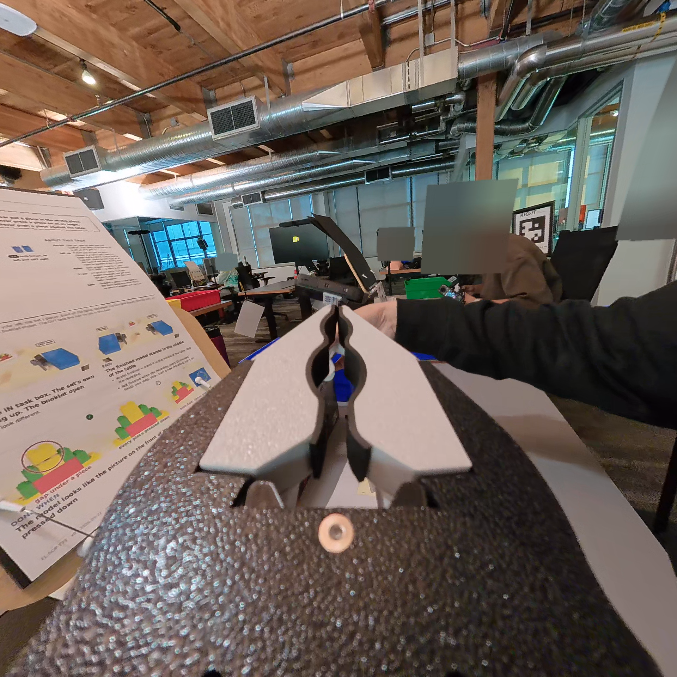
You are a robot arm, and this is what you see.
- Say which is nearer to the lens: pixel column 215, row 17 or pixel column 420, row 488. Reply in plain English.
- Looks like pixel column 420, row 488.
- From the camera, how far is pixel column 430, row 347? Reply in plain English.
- 409 mm.
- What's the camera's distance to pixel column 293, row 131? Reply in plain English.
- 3667 mm, roughly.
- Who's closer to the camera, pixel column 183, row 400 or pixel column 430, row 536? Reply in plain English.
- Pixel column 430, row 536 is nearer.
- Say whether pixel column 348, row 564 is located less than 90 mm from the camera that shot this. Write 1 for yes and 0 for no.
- 1
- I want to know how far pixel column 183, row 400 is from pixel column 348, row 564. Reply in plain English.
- ~443 mm
